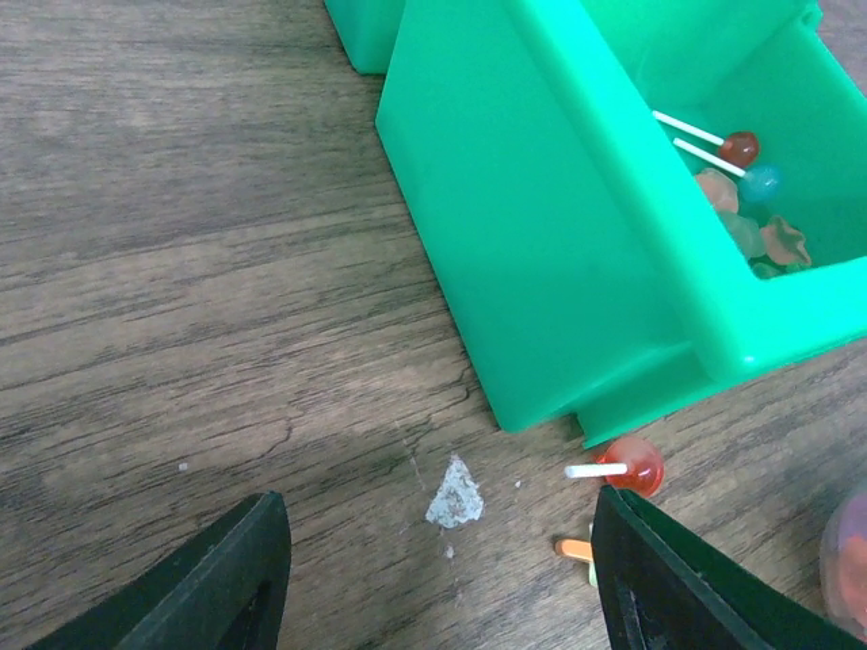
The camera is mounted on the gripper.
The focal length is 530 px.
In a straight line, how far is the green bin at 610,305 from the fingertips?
~0.048 meters
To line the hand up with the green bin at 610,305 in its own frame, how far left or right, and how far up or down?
right 0.027 meters and up 0.039 meters
